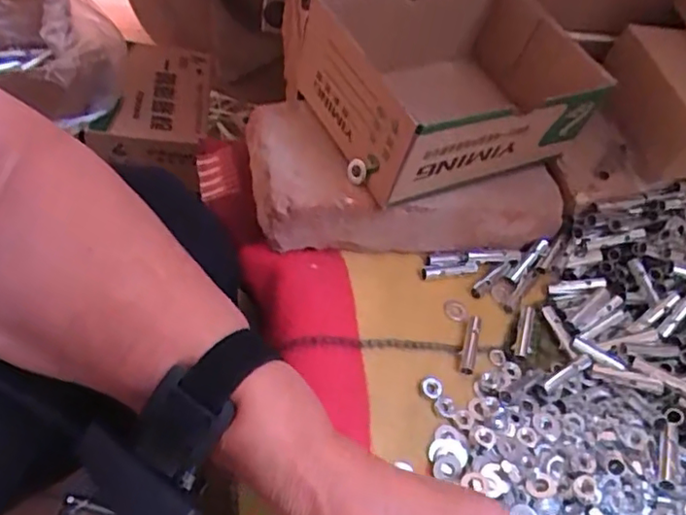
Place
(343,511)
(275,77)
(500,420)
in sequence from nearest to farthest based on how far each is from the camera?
(343,511) → (500,420) → (275,77)

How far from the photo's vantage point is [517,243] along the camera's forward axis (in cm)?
47.0

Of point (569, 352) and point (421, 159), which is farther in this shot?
point (569, 352)

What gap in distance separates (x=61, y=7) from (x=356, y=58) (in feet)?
1.459

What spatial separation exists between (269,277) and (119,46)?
42.0cm

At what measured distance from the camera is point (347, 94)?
1.324 feet

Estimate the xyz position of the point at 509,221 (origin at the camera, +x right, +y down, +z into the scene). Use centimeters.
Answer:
(12.3, -2.7, 45.3)

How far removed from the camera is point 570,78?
0.557m

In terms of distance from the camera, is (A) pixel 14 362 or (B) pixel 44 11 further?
(B) pixel 44 11

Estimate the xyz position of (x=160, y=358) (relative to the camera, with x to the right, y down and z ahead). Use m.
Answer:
(-0.081, 0.045, 0.274)

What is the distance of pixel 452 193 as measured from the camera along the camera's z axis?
0.434m

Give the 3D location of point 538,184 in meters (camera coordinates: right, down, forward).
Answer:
(0.158, -0.059, 0.495)

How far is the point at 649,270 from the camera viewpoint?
46.0 cm

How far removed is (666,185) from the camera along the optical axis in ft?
1.577

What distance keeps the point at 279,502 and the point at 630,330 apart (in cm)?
30.2

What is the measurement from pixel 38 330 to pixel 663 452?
1.148 feet

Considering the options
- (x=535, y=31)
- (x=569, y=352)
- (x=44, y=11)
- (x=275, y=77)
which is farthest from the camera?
(x=275, y=77)

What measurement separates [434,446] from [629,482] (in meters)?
0.111

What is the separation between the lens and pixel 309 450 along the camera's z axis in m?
0.261

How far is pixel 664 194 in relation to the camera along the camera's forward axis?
1.583 feet

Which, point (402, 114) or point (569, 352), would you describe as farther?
point (569, 352)

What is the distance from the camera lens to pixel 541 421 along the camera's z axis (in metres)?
0.391

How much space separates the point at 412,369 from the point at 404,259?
9.5 centimetres
